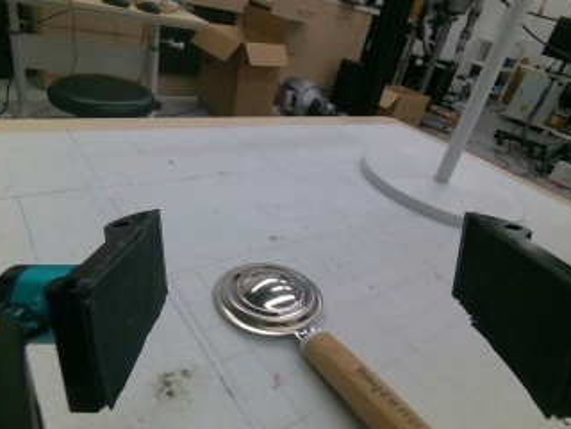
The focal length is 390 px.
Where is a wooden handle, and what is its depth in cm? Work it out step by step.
Location: (372, 397)
Edge pixels: (348, 401), (376, 374)
Apparent size = sqrt((376 - 348)^2 + (401 - 374)^2) = 39 px
True size ≈ 2.0 cm
Depth = focal length * true size / apparent size = 390 * 2.0 / 39 = 20.0 cm
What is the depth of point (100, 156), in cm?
39.2
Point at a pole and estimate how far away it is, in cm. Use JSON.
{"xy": [495, 56], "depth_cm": 43.3}
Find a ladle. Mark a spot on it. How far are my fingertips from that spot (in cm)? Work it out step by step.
Where the fingertips would meet: pixel (306, 240), depth ≈ 11.4 cm
Ladle: pixel (268, 299), depth ≈ 25.7 cm
Forward = object depth - fingertip depth = 25.7 - 11.4 = 14.3 cm
Right of the fingertips ≈ -1.3 cm
Down from the fingertips ≈ 4.9 cm
Total distance = sqrt(forward^2 + right^2 + down^2) = sqrt(14.3^2 + (-1.3)^2 + 4.9^2) = 15.2 cm
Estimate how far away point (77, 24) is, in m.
1.960
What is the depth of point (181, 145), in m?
0.457
